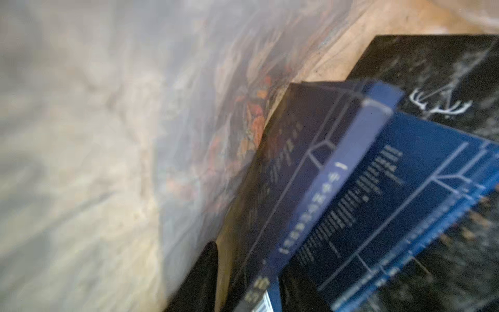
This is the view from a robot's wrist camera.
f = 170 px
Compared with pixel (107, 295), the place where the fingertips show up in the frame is higher.
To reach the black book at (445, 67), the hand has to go right.
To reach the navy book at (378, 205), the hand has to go right.
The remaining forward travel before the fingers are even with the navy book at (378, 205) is 1.4 cm.
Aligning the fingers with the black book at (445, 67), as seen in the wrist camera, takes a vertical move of 8.4 cm up.
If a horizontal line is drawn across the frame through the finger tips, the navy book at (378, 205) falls above it.
